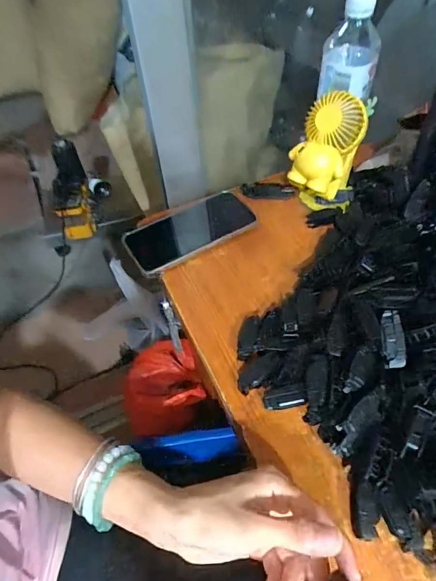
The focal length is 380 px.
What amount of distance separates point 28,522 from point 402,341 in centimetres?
39.2

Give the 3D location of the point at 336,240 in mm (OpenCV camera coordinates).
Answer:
(147, -62, 474)

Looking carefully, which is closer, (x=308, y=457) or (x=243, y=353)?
(x=308, y=457)

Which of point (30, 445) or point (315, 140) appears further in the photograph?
point (315, 140)

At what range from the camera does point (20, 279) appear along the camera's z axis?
1.446m

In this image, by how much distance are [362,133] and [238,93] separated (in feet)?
1.292

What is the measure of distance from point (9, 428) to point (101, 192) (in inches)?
36.97

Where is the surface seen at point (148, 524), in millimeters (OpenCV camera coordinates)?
(-49, 167, 271)

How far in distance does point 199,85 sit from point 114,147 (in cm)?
20.5

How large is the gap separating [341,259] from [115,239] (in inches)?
39.07

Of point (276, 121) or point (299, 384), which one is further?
point (276, 121)

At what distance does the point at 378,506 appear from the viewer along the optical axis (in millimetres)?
283

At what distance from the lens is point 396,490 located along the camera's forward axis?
0.923ft

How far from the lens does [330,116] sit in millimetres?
421

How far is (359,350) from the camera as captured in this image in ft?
1.098

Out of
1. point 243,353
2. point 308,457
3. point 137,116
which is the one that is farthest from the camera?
point 137,116

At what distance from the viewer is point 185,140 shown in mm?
914

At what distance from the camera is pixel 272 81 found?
2.454 feet

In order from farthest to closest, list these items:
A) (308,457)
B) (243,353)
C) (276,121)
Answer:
(276,121) > (243,353) > (308,457)

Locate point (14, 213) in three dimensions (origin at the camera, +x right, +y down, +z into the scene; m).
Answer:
(-0.869, -0.329, 1.647)

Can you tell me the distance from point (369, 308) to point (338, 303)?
3.3 centimetres

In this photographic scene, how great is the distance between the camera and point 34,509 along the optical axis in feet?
1.249

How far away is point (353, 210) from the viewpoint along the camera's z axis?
0.497m
